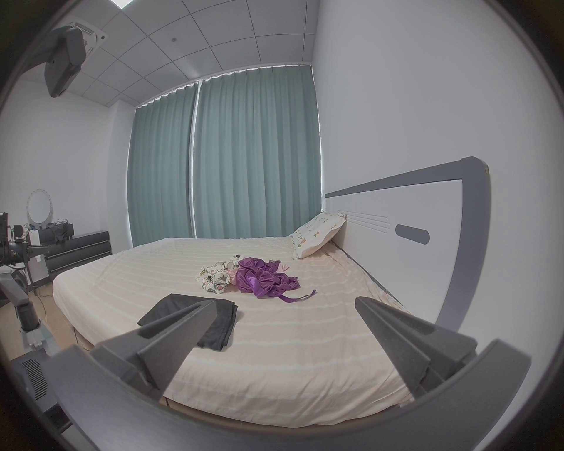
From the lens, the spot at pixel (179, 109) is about 178 centimeters away.
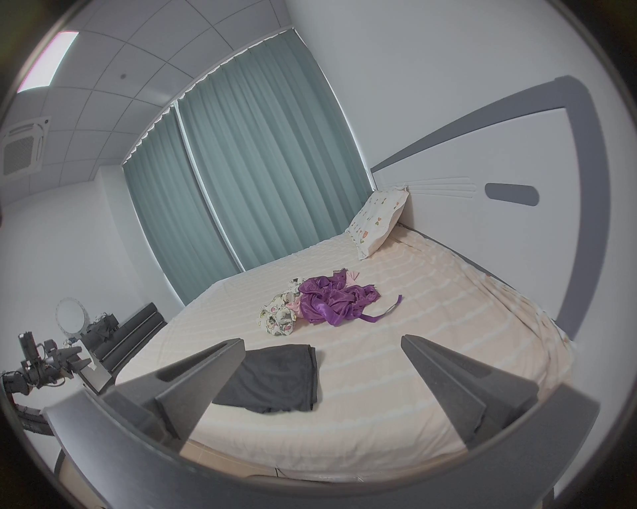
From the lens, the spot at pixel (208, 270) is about 218 centimeters away.
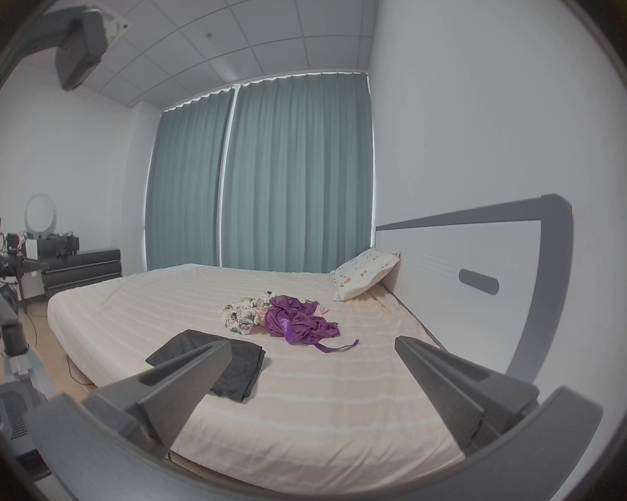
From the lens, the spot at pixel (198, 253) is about 212 centimeters away.
